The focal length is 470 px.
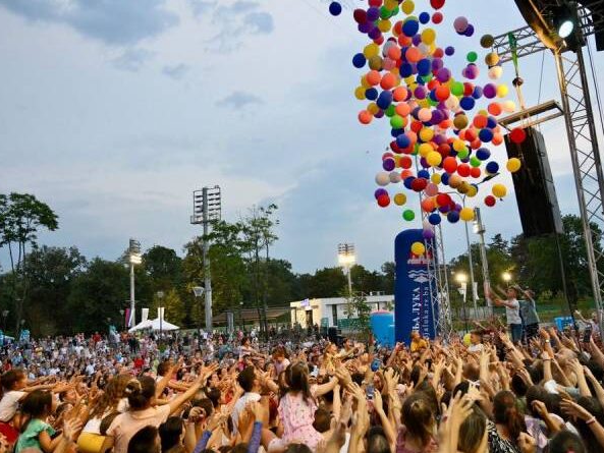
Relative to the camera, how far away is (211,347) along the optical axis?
21.4 meters

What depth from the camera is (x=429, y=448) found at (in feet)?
7.44

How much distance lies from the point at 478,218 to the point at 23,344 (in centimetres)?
2600

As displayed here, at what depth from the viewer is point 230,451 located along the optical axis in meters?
2.39

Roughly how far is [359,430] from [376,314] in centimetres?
1932

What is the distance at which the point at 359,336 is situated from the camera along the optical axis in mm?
25658

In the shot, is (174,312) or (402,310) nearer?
(402,310)

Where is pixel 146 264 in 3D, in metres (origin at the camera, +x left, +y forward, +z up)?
(24.66, 76.70, -6.01)

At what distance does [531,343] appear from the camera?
7.72 m

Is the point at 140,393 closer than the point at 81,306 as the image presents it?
Yes

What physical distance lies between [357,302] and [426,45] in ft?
71.6

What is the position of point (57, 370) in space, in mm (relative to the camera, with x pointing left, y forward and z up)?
(8497, 17030, -5017)

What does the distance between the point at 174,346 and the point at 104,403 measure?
20778 mm

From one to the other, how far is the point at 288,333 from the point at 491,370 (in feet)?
73.6

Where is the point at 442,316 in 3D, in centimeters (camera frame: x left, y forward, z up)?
(-369, 1211, -235)

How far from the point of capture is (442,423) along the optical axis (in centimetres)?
193

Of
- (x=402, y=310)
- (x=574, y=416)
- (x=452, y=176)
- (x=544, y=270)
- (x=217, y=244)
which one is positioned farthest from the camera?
(x=544, y=270)

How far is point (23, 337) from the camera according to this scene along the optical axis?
26.2m

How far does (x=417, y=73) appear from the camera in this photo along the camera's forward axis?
357 inches

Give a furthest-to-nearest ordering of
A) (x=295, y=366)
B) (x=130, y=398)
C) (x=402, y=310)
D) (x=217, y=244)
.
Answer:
(x=217, y=244), (x=402, y=310), (x=295, y=366), (x=130, y=398)

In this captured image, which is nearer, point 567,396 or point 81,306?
point 567,396

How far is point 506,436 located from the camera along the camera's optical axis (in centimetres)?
270

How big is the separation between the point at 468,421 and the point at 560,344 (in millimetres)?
4057
